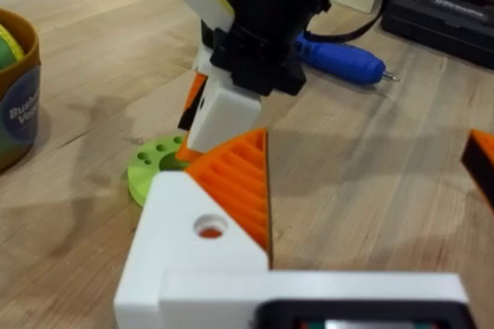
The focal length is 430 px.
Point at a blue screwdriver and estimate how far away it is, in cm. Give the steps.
Position in the image: (342, 60)
Endpoints: (341, 78), (352, 46)
Size in pixels = √((352 - 341)² + (78 - 46)²) = 34 px
True size ≈ 4.9 cm
Depth = focal length · true size / size in pixels = 430 · 4.9 / 34 = 62.0 cm
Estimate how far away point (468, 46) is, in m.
0.75
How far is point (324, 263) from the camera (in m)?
0.35
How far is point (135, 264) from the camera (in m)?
0.10
